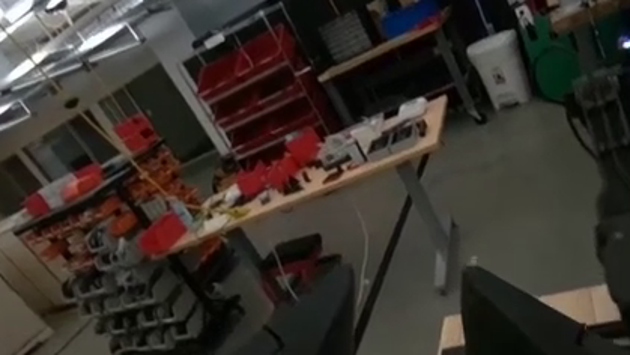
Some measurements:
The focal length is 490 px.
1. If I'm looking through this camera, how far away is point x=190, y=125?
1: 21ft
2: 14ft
1
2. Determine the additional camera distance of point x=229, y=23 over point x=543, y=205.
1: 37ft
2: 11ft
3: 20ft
2
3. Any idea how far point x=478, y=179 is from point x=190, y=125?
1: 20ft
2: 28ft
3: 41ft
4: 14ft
4
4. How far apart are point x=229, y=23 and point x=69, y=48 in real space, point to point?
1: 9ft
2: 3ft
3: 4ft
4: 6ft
4
